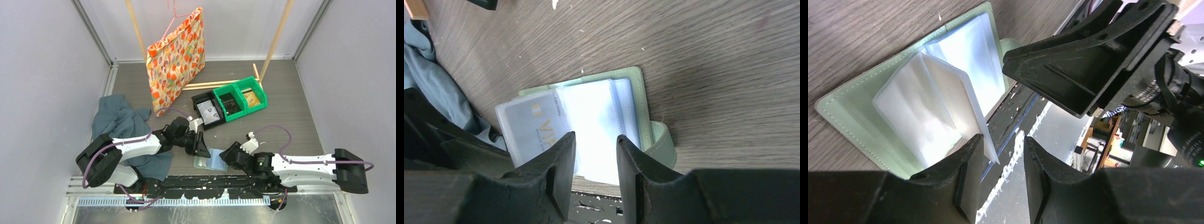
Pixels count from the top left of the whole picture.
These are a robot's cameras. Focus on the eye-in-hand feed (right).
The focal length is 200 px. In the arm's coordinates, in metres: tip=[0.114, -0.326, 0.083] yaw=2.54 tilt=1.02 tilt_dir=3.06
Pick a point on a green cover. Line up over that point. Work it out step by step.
Green cover: at (845, 117)
Going straight down, the gripper lands at: (958, 121)
Error right in the picture ≈ -0.069 m
Error up in the picture ≈ 0.025 m
Picture right, in the arm's axes = (cos(yaw), sin(yaw)) = (cos(2.54), sin(2.54)) = (-0.824, 0.566)
Picture up, in the arm's axes = (-sin(yaw), cos(yaw)) = (-0.566, -0.824)
Move = error right × picture right + error up × picture up = -0.069 × (-0.824, 0.566) + 0.025 × (-0.566, -0.824) = (0.043, -0.060) m
New position = tip + move = (0.114, -0.326) + (0.043, -0.060) = (0.157, -0.386) m
Length of the move = √(0.043² + (-0.060)²) = 0.074 m
Lined up before the move (within 0.02 m)? 0.074 ≥ 0.02, so no
